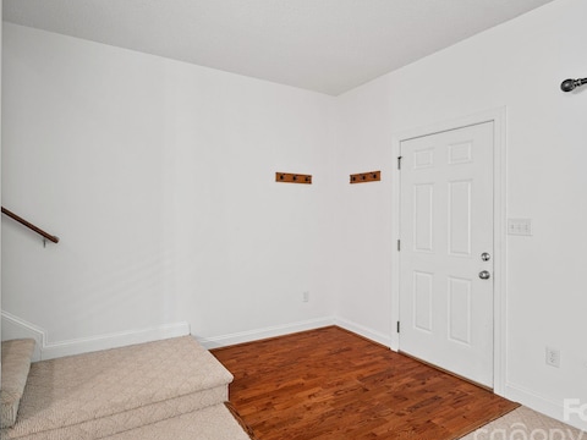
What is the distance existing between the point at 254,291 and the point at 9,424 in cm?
216

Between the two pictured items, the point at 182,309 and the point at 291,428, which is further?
the point at 182,309

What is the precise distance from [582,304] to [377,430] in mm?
1465

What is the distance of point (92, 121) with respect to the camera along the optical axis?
3.01 meters

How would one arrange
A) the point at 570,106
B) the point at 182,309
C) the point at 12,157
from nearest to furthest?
the point at 570,106 < the point at 12,157 < the point at 182,309

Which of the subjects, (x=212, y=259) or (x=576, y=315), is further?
(x=212, y=259)

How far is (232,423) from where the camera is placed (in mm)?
2314

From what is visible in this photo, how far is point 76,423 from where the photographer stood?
2.11 meters

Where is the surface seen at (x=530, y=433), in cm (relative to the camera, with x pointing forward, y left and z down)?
(221, -141, 127)

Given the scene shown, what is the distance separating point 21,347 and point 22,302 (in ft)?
1.16

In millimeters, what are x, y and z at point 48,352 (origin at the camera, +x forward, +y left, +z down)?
(2843, 1852, 1001)

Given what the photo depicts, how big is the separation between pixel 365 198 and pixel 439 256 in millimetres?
1053

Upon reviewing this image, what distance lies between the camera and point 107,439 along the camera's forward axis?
217 centimetres

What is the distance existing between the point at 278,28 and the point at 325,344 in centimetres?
288

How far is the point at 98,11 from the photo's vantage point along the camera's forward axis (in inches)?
99.9

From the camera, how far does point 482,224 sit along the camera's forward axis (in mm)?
2816

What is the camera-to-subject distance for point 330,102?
430 cm

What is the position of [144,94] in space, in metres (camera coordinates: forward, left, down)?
(3.20, 1.29, -1.10)

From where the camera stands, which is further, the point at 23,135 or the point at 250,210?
the point at 250,210

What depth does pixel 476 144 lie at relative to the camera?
2836mm

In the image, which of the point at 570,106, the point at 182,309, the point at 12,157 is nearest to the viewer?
the point at 570,106

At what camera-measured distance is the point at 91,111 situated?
3.00 metres

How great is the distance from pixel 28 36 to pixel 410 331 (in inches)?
155
